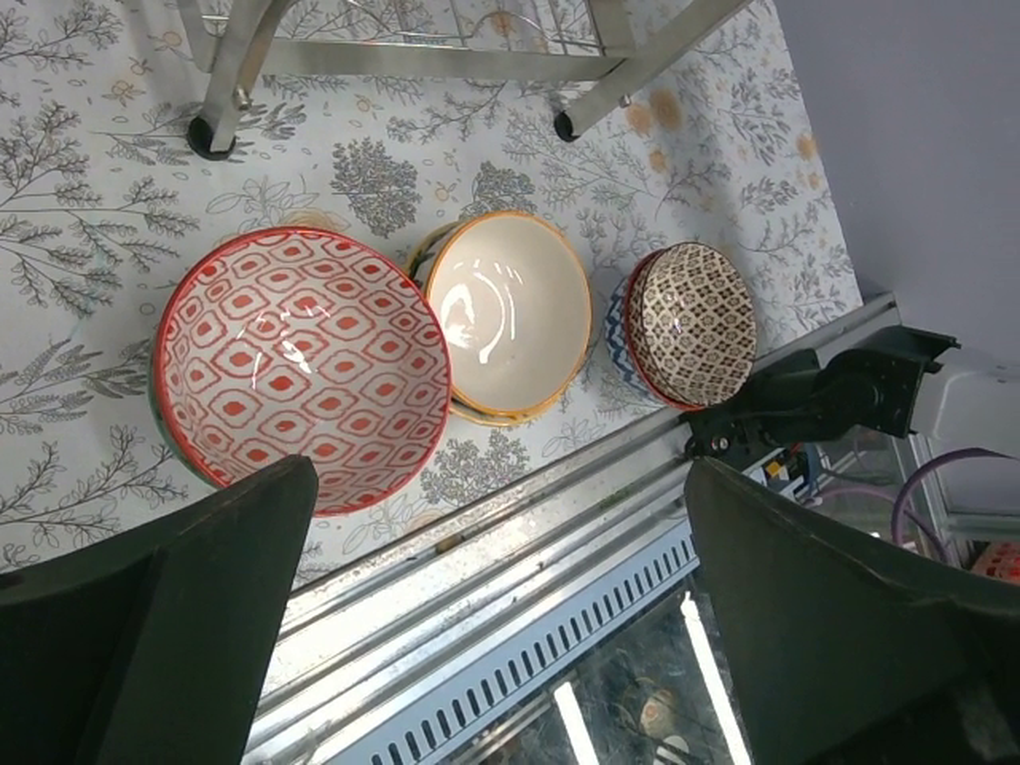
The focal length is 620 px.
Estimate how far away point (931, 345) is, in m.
0.450
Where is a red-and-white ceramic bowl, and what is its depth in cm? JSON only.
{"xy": [298, 346], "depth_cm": 29.2}
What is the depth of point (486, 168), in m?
0.436
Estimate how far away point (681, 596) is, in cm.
48.9
